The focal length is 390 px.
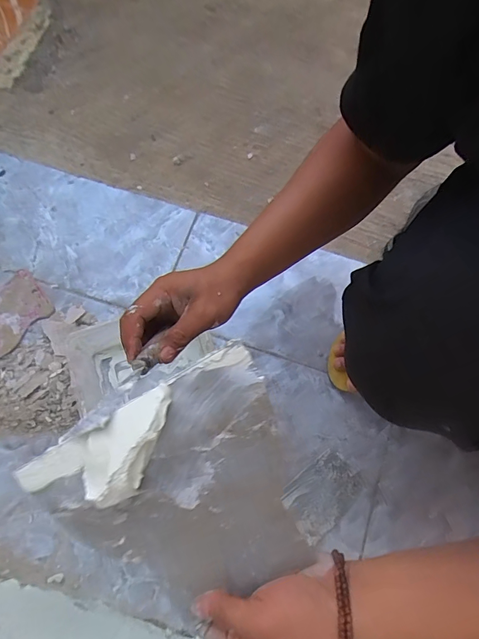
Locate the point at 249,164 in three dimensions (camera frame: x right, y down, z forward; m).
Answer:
(0.021, -0.299, 0.781)

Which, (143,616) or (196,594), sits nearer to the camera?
(196,594)

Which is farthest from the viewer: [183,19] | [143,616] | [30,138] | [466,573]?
[183,19]

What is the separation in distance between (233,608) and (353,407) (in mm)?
356

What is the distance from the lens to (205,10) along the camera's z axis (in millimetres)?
921

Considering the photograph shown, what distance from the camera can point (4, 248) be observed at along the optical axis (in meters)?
0.668

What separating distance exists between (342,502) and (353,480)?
3.5cm

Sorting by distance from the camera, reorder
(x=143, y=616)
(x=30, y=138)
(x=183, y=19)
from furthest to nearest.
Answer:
(x=183, y=19) > (x=30, y=138) > (x=143, y=616)

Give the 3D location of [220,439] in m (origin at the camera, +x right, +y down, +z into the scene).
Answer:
(-0.014, 0.091, 0.287)

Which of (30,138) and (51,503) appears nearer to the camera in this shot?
(51,503)

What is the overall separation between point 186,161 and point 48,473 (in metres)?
0.647

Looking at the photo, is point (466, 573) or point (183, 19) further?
point (183, 19)

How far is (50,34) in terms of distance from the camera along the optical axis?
0.844 metres

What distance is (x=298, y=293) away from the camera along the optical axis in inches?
25.11

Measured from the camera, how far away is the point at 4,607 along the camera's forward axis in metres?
0.428

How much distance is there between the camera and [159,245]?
67.0 cm

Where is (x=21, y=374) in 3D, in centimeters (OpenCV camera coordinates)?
(-32.7, 8.4, 58.5)

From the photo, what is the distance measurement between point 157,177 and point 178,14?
0.414 m

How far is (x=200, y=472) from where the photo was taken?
288 mm

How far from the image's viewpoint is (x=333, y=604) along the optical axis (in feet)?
0.853

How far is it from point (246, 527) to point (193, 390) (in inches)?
4.65

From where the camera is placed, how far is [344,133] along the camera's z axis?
1.373 feet

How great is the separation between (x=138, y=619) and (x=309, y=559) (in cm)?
33.3
